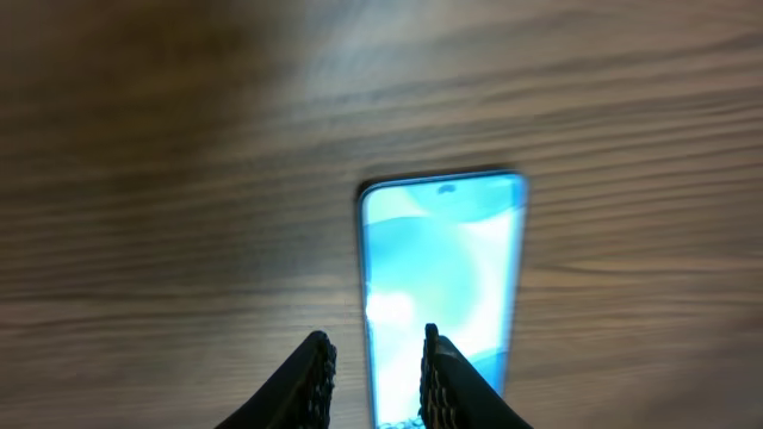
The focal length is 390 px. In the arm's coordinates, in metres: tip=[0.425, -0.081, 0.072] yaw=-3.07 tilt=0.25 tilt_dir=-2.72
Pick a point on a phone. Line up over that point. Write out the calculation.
Phone: at (441, 222)
Spot straight below the gripper: (336, 225)
Error right in the picture ≈ 0.046 m
Error up in the picture ≈ 0.001 m
Picture right, in the arm's axes = (cos(yaw), sin(yaw)) = (cos(-3.07), sin(-3.07)) = (-0.997, -0.072)
Picture up, in the arm's axes = (-sin(yaw), cos(yaw)) = (0.072, -0.997)
Move = error right × picture right + error up × picture up = 0.046 × (-0.997, -0.072) + 0.001 × (0.072, -0.997) = (-0.046, -0.004) m
Goal = tip + move = (0.425, -0.081) + (-0.046, -0.004) = (0.379, -0.085) m
Distance to move = √((-0.046)² + (-0.004)²) = 0.046 m
Lined up to begin with (within 0.02 m)? 0.046 ≥ 0.02, so no
